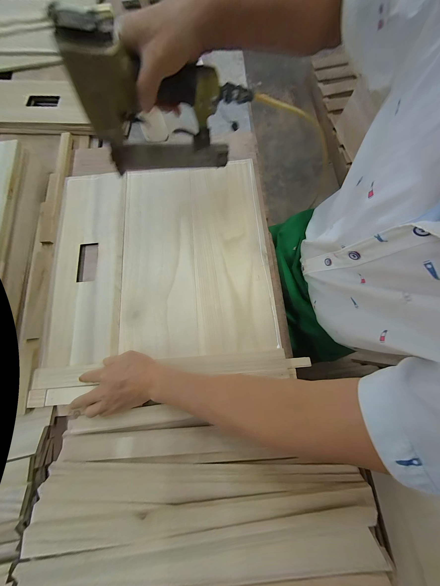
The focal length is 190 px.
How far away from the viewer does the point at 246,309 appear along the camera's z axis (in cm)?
36.8

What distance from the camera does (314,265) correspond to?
1.028 ft

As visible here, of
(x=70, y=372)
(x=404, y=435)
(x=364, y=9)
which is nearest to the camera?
(x=404, y=435)

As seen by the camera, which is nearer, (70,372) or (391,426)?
(391,426)

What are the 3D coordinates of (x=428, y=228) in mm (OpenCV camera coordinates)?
(149, -46, 133)

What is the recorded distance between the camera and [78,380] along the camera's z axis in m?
0.33

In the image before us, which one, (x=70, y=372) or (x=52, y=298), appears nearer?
(x=70, y=372)

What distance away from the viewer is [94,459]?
0.27 metres

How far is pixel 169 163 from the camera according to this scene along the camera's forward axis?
351mm

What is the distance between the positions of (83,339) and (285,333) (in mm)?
392

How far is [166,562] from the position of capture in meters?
0.21

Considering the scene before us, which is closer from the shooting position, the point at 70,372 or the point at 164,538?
the point at 164,538

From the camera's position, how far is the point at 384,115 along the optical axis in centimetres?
20.9

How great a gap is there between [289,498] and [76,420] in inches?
13.58

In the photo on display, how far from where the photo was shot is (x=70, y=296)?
38.4 cm

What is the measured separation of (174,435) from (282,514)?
0.534 feet

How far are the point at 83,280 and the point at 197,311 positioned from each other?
0.836 ft

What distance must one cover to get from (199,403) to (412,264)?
26.4 centimetres

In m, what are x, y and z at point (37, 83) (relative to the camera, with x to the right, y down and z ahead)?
(-0.513, -0.588, 0.524)

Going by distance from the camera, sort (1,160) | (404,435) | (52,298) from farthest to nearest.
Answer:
1. (1,160)
2. (52,298)
3. (404,435)

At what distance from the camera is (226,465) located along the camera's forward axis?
0.26 metres

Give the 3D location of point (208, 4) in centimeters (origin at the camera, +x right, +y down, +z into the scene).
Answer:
(-1.2, -31.6, 20.5)

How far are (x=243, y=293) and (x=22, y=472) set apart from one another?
448 millimetres
